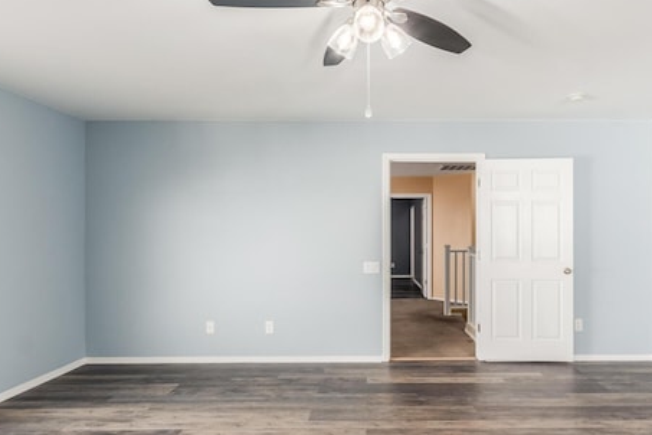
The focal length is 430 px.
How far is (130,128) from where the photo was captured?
4.73 m

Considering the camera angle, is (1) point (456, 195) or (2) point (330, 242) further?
(1) point (456, 195)

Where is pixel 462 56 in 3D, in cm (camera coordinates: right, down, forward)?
(90, -104, 277)

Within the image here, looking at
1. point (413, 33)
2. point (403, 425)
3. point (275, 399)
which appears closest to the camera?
point (413, 33)

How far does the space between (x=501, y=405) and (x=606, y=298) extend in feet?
6.34

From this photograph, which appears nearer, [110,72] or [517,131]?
[110,72]

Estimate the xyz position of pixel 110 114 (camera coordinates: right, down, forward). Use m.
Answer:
(-2.06, -0.99, 4.49)

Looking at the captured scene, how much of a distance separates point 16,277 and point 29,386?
959mm

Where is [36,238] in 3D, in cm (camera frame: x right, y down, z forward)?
(-252, 19, 411)

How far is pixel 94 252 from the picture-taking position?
472 centimetres

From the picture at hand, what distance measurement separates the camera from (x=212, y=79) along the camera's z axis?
11.1ft

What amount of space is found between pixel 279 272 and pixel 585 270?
10.3ft

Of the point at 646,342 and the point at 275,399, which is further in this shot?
the point at 646,342

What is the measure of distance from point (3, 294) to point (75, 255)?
882 mm

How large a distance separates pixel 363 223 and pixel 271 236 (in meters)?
0.96

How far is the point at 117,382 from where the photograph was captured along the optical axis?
4051 mm

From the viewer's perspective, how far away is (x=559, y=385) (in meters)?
3.54

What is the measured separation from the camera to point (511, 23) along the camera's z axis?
232cm

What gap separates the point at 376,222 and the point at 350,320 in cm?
104

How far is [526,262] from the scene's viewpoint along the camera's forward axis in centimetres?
423

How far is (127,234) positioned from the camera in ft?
15.4

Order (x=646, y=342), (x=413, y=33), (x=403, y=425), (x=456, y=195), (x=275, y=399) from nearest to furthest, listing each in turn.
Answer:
(x=413, y=33) → (x=403, y=425) → (x=275, y=399) → (x=646, y=342) → (x=456, y=195)

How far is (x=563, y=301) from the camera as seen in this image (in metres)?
4.15
